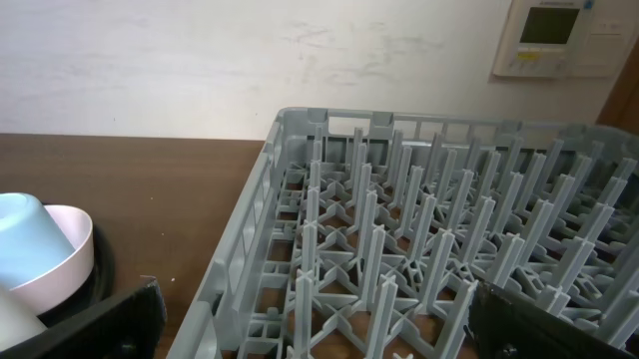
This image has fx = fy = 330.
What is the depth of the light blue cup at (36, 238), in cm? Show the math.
True span ≈ 6.5 cm
Opposite edges: (36, 198), (36, 277)
Apparent span = 277 - 198 = 79 px
Depth = focal length × true span / apparent span = 330 × 6.5 / 79 = 27.2 cm
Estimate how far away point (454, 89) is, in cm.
58.7
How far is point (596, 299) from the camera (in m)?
0.295
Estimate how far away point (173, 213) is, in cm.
41.3
